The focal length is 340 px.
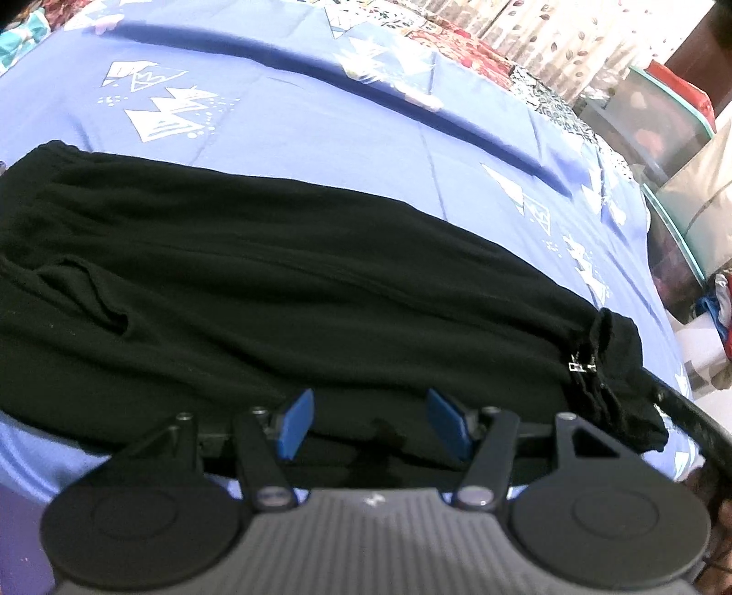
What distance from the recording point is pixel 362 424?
16.9 centimetres

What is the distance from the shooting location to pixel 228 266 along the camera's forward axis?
7.12 inches

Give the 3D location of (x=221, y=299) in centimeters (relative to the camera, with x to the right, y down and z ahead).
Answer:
(-8.6, -0.8, 17.9)

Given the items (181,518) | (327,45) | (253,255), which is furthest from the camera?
(327,45)

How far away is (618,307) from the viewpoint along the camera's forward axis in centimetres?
44.7

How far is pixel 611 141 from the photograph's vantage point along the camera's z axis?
873 millimetres

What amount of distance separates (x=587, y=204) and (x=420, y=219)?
593 mm

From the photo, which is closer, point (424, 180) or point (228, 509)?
point (228, 509)

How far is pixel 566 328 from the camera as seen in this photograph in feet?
0.952

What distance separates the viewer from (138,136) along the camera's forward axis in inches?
8.51

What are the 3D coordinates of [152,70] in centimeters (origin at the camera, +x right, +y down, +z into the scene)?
(-28.7, -31.5, 28.2)

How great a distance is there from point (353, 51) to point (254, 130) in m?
0.298

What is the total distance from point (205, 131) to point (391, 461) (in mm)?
315

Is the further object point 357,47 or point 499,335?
point 357,47

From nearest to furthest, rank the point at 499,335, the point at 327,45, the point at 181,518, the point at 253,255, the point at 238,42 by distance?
1. the point at 181,518
2. the point at 253,255
3. the point at 499,335
4. the point at 238,42
5. the point at 327,45

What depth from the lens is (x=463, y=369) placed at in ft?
0.728

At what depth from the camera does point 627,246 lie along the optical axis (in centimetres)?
64.2

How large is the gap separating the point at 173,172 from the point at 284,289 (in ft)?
0.398

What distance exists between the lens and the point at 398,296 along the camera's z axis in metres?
0.230

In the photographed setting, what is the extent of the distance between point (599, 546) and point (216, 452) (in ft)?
0.322

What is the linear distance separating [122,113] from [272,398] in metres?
0.316

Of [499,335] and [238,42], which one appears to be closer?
[499,335]

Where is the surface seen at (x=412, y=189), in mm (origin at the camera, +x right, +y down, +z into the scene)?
(43, -137, 356)
